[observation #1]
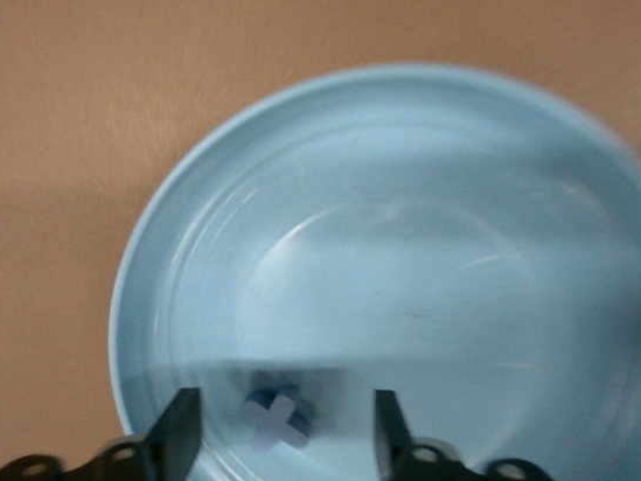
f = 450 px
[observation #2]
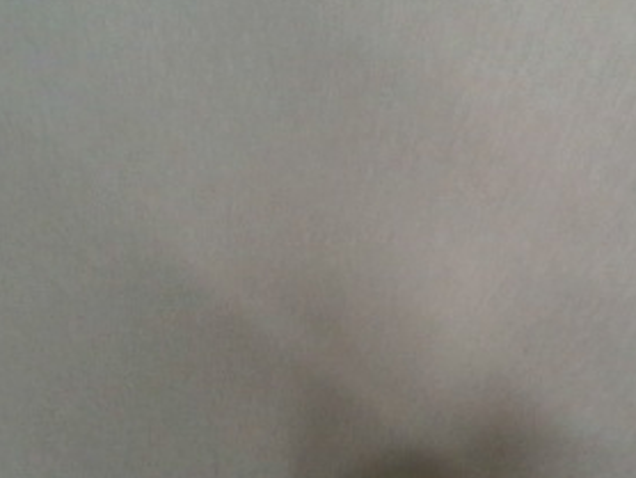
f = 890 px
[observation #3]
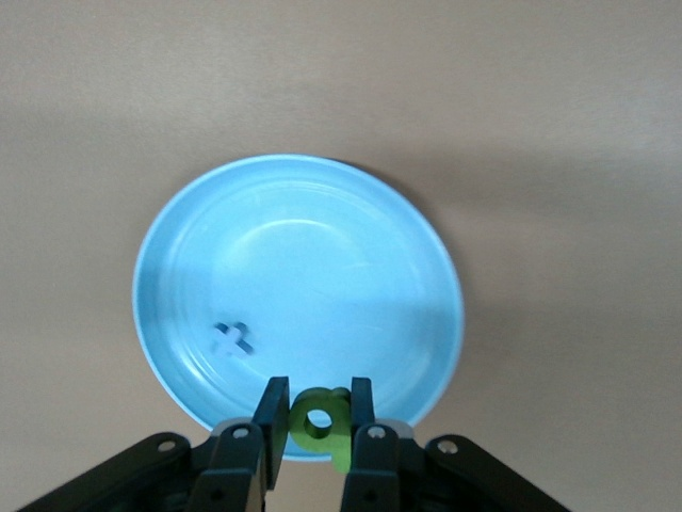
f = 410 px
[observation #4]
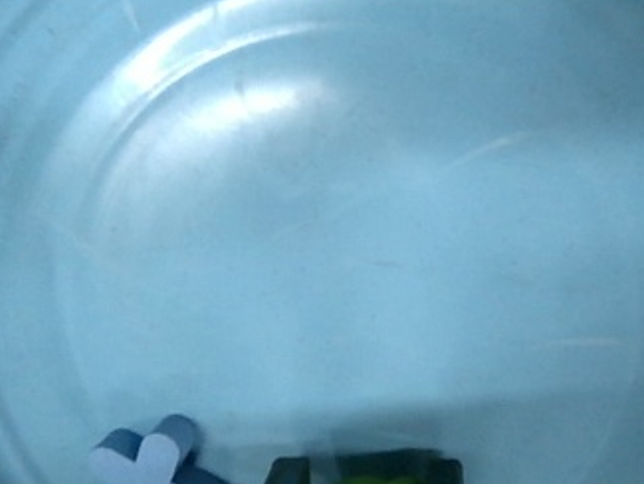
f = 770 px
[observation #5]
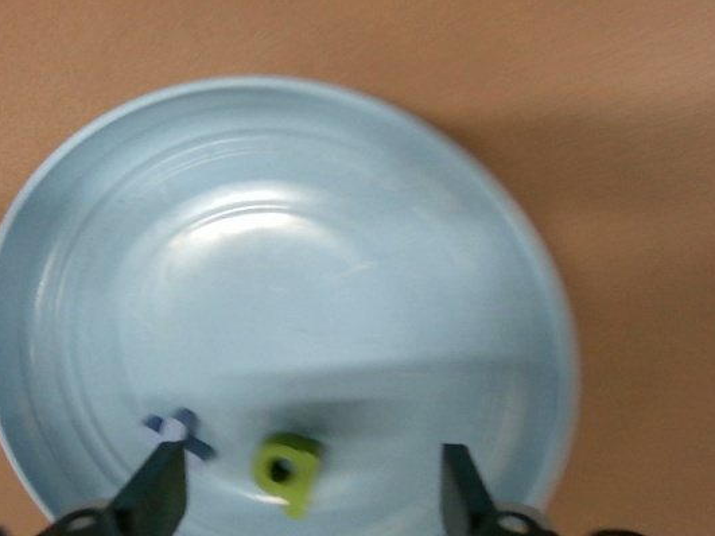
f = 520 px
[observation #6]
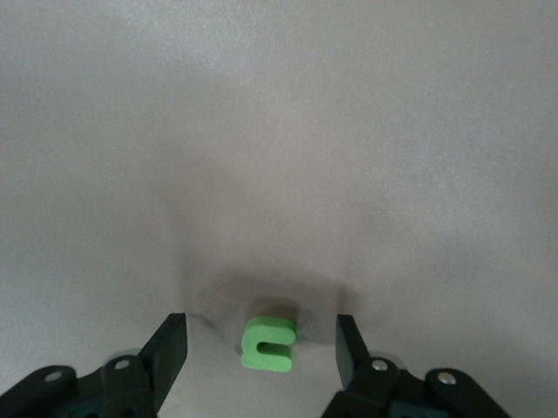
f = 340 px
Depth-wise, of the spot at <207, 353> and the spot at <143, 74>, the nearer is the spot at <143, 74>.
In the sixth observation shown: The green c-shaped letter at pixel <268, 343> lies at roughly 0.156 metres from the camera.
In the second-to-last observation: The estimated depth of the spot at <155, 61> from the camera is 0.175 metres.
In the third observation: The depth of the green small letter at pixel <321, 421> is 0.162 metres.
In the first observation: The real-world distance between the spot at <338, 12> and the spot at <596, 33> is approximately 0.087 metres.
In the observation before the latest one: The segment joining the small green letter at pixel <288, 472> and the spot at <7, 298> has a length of 0.118 metres.
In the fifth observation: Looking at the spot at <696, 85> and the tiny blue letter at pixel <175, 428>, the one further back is the tiny blue letter at pixel <175, 428>.
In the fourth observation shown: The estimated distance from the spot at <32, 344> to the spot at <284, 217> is 0.062 metres.
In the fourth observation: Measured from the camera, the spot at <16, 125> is 0.156 metres away.
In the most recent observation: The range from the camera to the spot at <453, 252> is 0.146 metres.
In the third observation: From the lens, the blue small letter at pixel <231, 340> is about 0.270 metres away.
